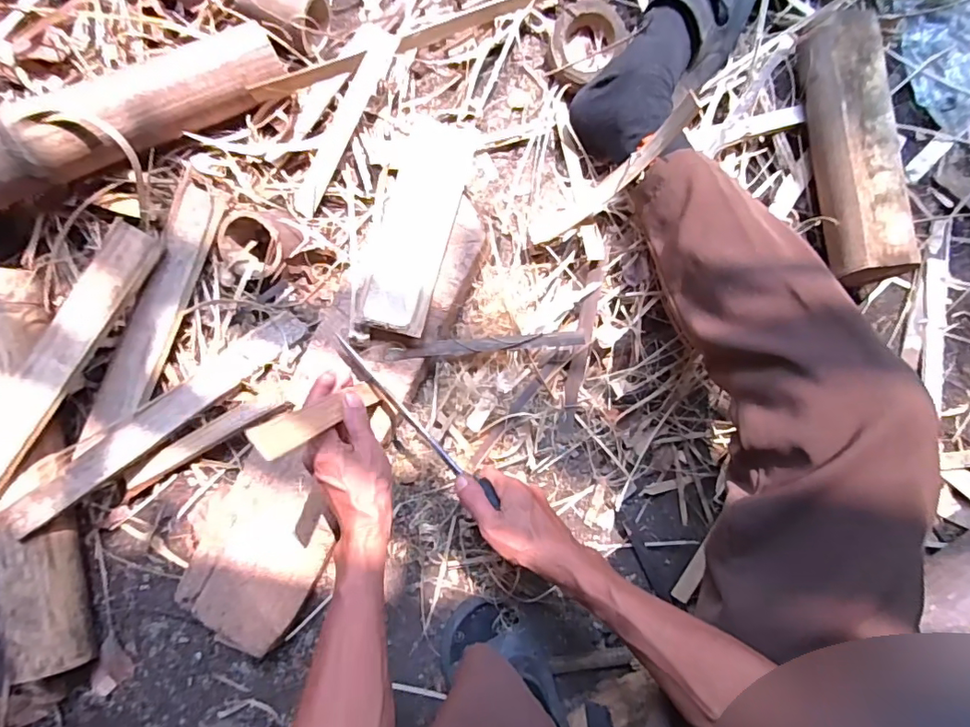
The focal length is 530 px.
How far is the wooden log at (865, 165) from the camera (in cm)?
57.9
